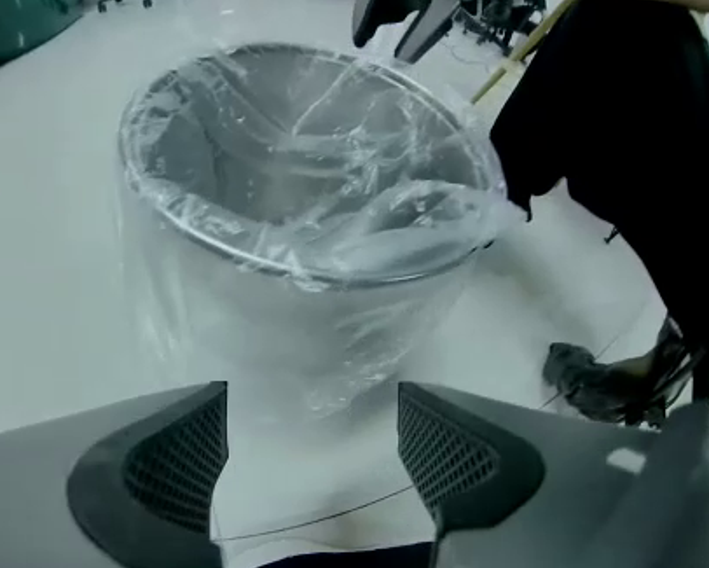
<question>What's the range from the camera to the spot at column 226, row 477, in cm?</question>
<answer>~28.9 cm</answer>
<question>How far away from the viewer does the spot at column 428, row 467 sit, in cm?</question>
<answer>~8.3 cm</answer>
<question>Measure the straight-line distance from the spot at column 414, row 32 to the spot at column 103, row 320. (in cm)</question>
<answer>~56.0 cm</answer>
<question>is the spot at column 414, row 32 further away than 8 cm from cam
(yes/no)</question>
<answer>yes</answer>
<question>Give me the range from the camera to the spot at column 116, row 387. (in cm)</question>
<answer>~27.4 cm</answer>
